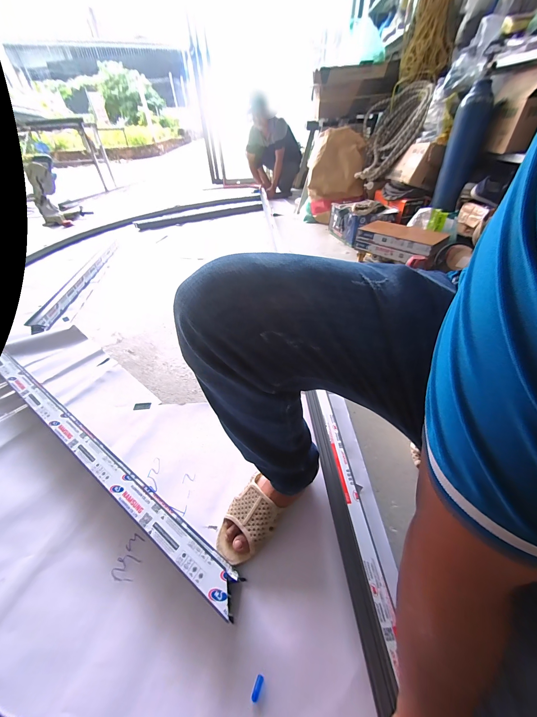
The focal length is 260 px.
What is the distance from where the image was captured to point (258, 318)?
0.253m

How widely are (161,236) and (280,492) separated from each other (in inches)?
89.78

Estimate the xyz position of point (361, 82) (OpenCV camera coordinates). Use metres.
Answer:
(0.697, -2.074, 1.926)

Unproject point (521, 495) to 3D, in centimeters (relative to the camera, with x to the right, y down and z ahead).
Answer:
(13.0, 7.0, 13.1)

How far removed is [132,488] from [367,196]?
7.960 feet

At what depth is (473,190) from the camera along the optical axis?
4.520ft

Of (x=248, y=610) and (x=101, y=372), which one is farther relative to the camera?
(x=101, y=372)

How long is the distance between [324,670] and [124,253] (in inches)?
90.40

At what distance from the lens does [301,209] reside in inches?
93.38

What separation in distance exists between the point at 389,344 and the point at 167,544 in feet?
1.751

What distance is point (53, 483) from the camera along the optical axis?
0.656 m

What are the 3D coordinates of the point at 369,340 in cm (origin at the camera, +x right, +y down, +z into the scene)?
(11.8, -2.1, 29.8)

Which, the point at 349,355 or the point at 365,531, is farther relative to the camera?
the point at 365,531

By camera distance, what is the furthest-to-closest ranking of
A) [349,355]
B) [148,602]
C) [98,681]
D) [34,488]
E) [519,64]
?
[519,64] → [34,488] → [148,602] → [98,681] → [349,355]

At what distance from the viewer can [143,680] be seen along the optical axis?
0.409m

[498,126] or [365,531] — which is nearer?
[365,531]

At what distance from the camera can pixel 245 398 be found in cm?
31.0

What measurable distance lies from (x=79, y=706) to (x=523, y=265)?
73.9 centimetres

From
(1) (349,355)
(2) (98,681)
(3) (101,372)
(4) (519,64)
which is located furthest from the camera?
(4) (519,64)

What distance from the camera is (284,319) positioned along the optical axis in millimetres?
259

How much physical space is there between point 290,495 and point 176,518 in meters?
0.239

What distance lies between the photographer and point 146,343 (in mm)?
1085

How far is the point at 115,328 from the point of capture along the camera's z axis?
115.8 cm
